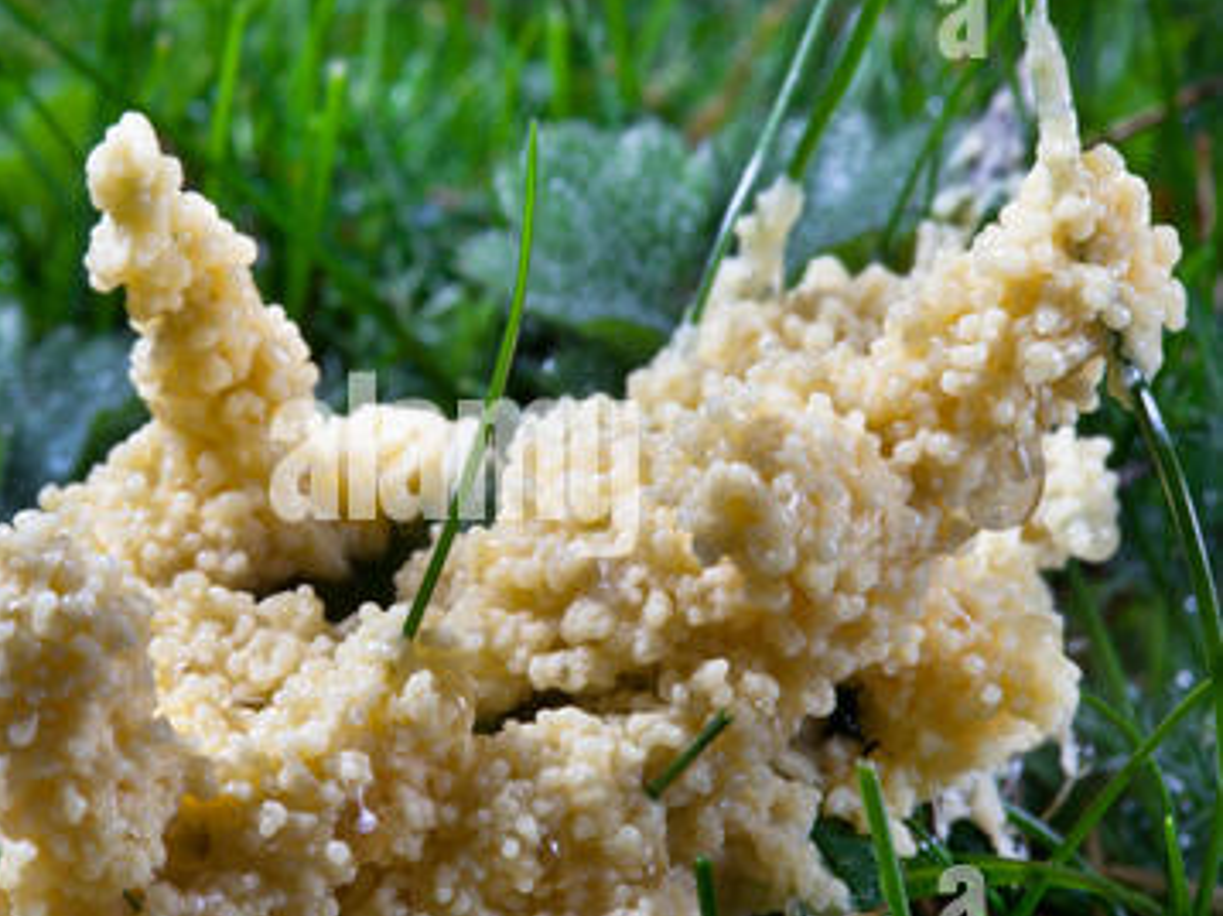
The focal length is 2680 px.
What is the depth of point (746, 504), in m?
0.13
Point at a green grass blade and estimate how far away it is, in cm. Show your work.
Pixel: (490, 394)
Edges: (415, 634), (538, 128)
Size in the image = √((538 - 415)² + (634 - 128)²) = 521 px
Physical size ≈ 2.6 cm
Distance from the camera = focal length · physical size / size in the image = 2680 · 2.6 / 521 = 13.4 cm
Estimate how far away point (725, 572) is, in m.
0.13
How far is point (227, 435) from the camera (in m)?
0.14
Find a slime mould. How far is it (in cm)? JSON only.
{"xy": [538, 623], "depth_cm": 13.5}
